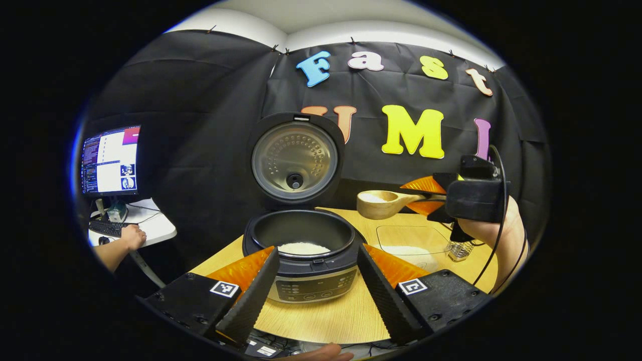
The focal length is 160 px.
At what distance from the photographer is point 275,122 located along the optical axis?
26.0cm

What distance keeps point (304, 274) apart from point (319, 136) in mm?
269

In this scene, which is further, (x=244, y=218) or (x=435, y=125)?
(x=244, y=218)

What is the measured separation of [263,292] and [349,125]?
0.78 metres

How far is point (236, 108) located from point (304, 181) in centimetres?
74.2

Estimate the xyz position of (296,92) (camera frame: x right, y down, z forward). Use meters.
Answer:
(-0.142, -0.606, 0.796)

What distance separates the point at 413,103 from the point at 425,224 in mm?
637

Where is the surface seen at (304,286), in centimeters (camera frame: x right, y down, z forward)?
(-1.9, 14.5, 15.5)

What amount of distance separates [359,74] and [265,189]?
32.65 inches

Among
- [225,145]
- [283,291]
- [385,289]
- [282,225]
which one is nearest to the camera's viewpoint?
[385,289]

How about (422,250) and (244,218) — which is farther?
(244,218)

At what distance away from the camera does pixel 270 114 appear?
0.82 m

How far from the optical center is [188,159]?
0.60 meters

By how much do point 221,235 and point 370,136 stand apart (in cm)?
102.3

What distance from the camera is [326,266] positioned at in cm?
16.4

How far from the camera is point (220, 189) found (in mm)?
742

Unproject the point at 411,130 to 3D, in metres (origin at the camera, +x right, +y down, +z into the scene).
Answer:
(0.416, -0.268, 0.610)

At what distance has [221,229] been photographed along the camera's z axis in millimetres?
762

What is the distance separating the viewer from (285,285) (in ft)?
0.49

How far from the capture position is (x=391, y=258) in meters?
0.10

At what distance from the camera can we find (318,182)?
35.5 cm

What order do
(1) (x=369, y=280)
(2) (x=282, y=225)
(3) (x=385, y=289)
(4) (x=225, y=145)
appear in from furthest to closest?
(4) (x=225, y=145)
(2) (x=282, y=225)
(1) (x=369, y=280)
(3) (x=385, y=289)

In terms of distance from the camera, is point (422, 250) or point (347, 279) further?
point (422, 250)
